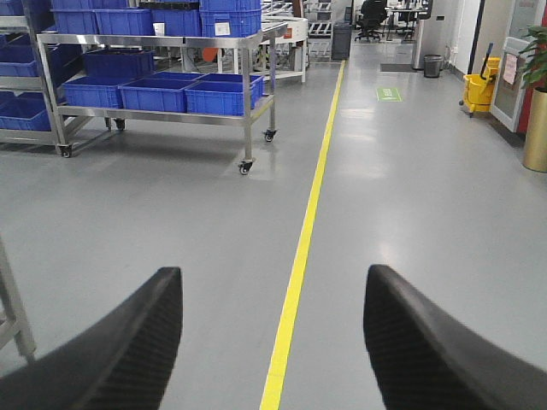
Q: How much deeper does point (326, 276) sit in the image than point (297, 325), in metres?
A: Depth difference is 0.27 meters.
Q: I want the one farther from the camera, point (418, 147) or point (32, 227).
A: point (418, 147)
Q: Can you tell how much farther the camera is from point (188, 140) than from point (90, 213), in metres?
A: 1.16 meters, approximately.
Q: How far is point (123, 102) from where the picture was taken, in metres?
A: Around 2.95 meters.
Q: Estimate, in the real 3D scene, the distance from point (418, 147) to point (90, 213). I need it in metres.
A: Close to 2.45 meters.
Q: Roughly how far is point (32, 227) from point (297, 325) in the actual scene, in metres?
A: Approximately 1.53 meters.
